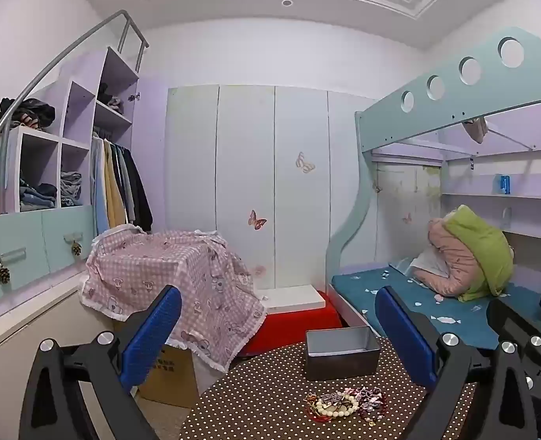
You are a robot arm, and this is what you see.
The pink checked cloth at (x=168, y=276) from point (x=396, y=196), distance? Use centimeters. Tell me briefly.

The distance of the pink checked cloth at (x=168, y=276) from point (x=396, y=196) is about 170 centimetres.

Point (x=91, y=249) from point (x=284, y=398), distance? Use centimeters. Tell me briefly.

The distance of point (x=91, y=249) from point (x=284, y=398) is about 102 centimetres.

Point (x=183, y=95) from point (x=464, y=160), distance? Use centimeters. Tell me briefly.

The distance of point (x=183, y=95) from point (x=464, y=160) is about 230 centimetres.

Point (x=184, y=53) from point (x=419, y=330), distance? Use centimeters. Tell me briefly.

The distance of point (x=184, y=53) from point (x=419, y=330) is about 204 centimetres.

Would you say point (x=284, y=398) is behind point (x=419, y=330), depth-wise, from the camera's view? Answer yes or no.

yes

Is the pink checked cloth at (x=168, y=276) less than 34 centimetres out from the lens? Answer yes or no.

no

